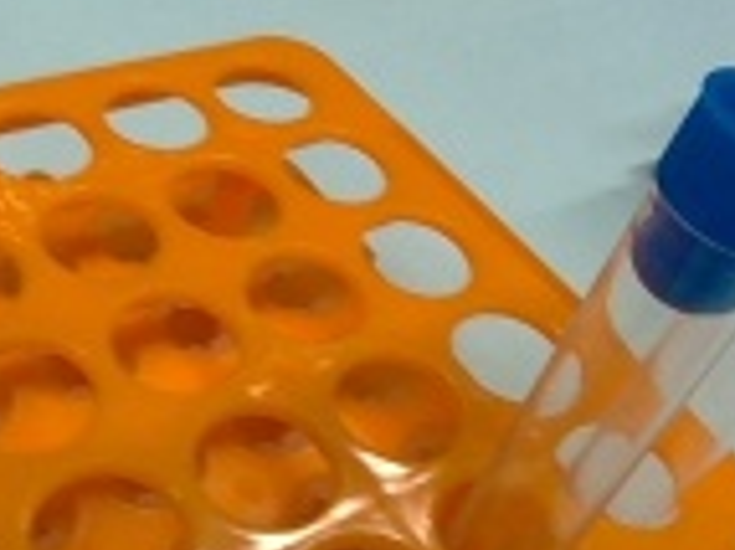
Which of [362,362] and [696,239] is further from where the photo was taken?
[362,362]

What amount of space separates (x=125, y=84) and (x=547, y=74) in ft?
0.54

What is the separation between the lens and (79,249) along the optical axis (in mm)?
168

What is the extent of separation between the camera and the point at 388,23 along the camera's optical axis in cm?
32.0

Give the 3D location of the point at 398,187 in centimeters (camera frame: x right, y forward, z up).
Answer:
(0.5, 19.2, 1.5)

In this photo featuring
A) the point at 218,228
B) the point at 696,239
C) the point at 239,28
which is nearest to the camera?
the point at 696,239

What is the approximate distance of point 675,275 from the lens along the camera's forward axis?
0.11m

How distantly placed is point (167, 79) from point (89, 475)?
3.28 inches

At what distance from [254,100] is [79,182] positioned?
11.2 centimetres

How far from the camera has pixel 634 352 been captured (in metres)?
0.12

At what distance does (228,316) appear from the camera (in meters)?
0.16

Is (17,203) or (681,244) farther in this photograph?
(17,203)

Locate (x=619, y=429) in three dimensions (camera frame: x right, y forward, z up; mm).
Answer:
(27, 128, -17)

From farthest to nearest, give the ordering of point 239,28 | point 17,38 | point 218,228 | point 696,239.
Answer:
1. point 239,28
2. point 17,38
3. point 218,228
4. point 696,239

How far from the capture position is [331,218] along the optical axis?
0.18 m

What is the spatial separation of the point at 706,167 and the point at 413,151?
99mm

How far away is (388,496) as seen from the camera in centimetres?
14.7

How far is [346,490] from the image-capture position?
146 millimetres

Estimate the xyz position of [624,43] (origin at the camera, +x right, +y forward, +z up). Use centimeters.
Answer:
(7.8, 34.8, 7.2)

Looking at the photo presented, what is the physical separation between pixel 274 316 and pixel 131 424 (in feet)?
0.11

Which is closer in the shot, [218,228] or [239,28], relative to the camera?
[218,228]

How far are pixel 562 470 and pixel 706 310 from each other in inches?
1.17

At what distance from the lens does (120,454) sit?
0.14m
